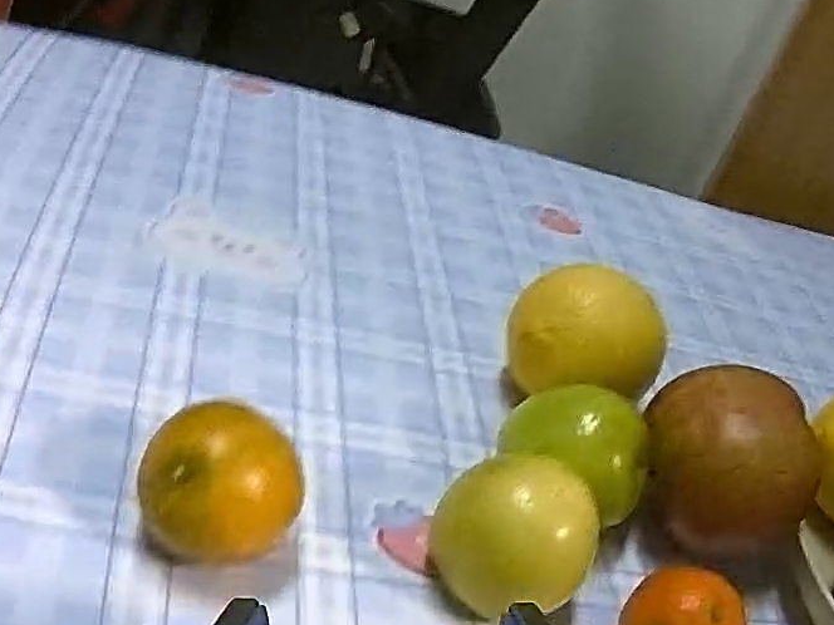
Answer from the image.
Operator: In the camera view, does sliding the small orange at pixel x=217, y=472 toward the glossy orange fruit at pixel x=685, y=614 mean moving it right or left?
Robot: Right.
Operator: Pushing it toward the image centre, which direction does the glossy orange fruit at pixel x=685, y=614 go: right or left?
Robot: Left.
